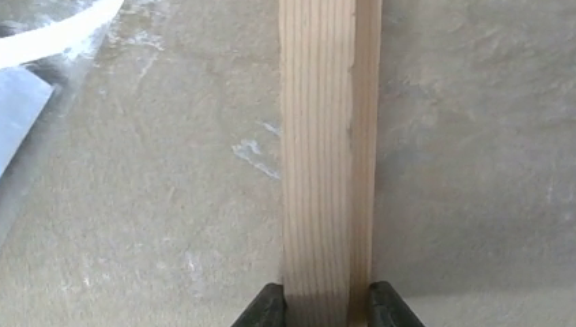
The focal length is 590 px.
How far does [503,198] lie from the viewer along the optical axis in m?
0.14

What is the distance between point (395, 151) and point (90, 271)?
84mm

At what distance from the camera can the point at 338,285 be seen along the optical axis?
14.1cm

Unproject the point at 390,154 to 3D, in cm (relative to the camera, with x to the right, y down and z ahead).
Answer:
(2.4, -0.2, 13.9)

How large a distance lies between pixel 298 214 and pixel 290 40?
40 mm

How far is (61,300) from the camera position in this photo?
15.9 centimetres

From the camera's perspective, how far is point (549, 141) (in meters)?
0.13

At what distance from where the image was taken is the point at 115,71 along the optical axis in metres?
0.14

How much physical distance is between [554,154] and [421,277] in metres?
0.04

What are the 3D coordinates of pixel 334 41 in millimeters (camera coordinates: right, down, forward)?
(10, -25, 128)

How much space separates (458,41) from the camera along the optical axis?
12.9cm

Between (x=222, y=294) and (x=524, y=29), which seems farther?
(x=222, y=294)

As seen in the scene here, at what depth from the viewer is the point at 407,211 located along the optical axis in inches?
5.62

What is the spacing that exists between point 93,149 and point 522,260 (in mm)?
109

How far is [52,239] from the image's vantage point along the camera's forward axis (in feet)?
0.50

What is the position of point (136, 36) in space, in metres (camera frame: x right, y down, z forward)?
(-0.033, -0.027, 0.136)

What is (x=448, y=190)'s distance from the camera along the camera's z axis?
0.14 metres

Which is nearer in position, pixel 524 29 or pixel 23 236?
pixel 524 29

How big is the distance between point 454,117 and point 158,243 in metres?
0.08

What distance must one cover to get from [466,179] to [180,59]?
0.233ft
